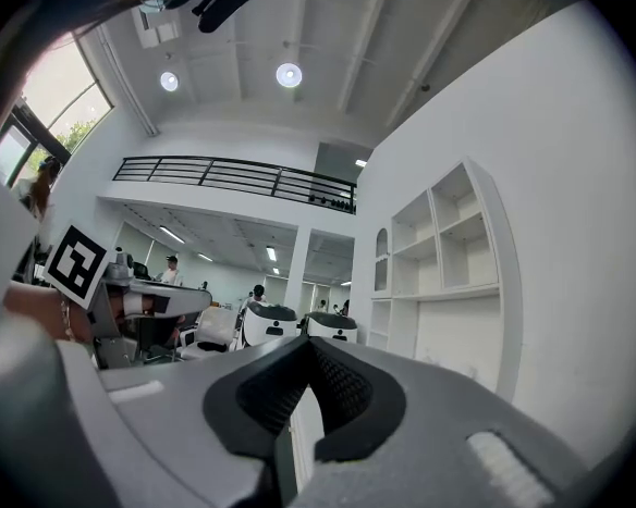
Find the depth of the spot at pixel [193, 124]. Approximately 2.96 m.
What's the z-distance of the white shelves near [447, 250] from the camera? Estimated at 0.73 m.
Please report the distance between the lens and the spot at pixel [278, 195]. 2.87 m or so.
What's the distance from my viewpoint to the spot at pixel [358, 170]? Its depth is about 4.19 m.
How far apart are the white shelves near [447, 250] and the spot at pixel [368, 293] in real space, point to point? I get 1.18 m.
